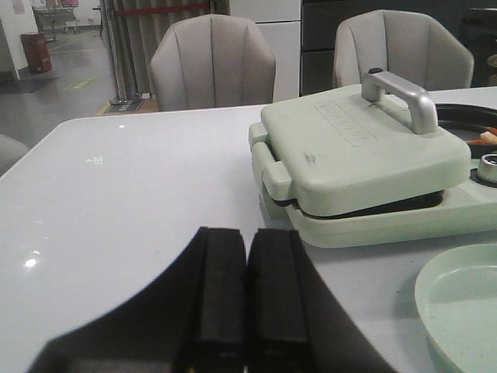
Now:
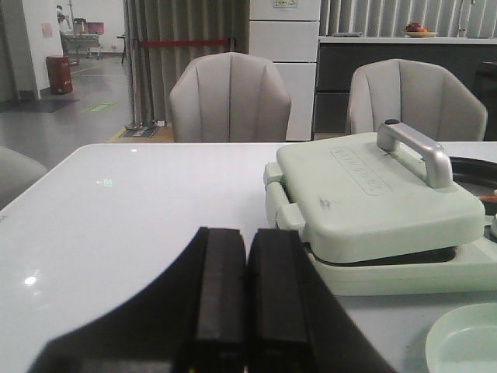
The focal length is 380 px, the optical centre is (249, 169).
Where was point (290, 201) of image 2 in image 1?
[276, 159]
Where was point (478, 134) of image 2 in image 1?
[466, 82]
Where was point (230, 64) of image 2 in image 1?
[210, 26]
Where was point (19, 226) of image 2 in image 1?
[4, 207]
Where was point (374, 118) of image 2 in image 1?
[361, 72]
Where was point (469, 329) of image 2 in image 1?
[458, 270]
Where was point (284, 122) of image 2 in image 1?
[270, 84]
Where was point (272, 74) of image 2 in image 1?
[254, 35]
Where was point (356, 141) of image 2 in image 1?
[340, 94]
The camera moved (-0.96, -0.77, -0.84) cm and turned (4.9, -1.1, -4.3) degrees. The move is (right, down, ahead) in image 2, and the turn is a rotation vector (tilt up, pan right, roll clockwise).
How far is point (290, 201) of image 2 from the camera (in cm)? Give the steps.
Same point in image 1: (276, 159)
Lens distortion: small
Without the rotation = (276, 159) rotated by (-4.9, 1.1, 4.3) degrees = (283, 194)
Disparity in x = 283 − 290 = -7 px, too small to triangulate
Estimated depth ≈ 45.6 cm
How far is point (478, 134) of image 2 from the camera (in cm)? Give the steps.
Same point in image 1: (466, 82)
Lens distortion: small
Without the rotation = (466, 82) rotated by (-4.9, 1.1, 4.3) degrees = (477, 131)
Disparity in y = 131 − 134 = -3 px, too small to triangulate
Estimated depth ≈ 130.9 cm
